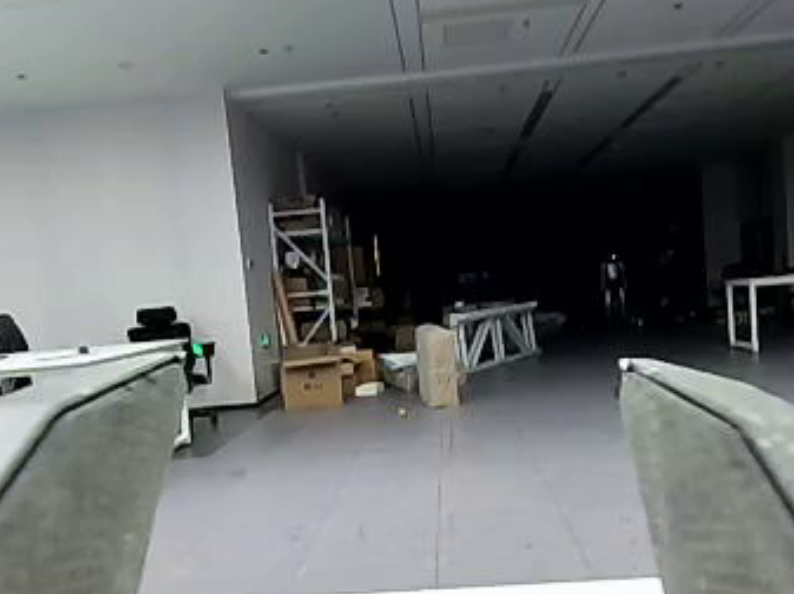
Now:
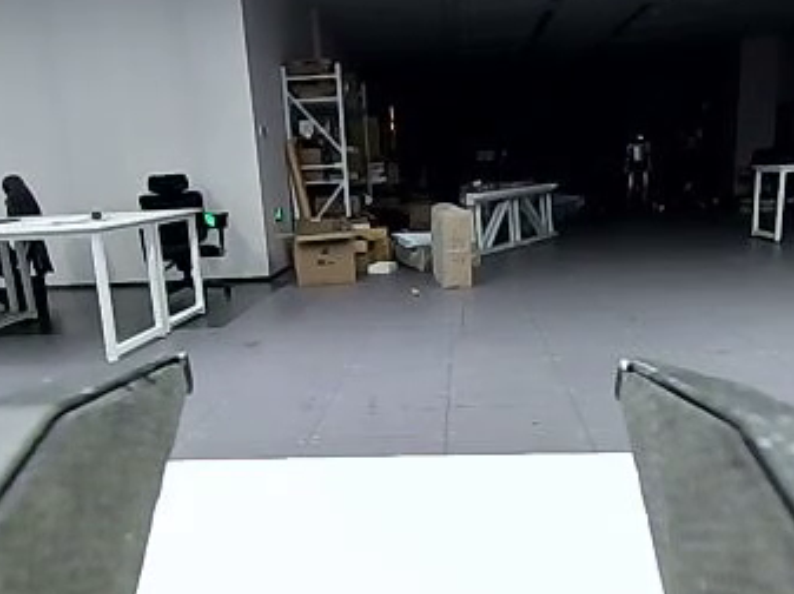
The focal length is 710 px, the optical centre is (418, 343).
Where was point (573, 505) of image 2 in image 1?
out of view
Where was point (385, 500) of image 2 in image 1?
out of view
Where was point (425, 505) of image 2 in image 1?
out of view
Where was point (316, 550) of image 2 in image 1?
out of view
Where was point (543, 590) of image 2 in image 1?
out of view
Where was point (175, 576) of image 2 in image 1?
out of view
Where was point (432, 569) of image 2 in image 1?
out of view
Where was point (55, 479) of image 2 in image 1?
on the gripper
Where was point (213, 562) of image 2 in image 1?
out of view
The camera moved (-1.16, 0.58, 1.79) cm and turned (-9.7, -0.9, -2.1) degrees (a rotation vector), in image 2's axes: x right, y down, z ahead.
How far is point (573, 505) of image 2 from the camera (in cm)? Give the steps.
In image 1: out of view, so can't triangulate
Depth ≈ 41.6 cm
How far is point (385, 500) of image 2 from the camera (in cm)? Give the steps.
In image 1: out of view, so can't triangulate
Depth ≈ 43.0 cm
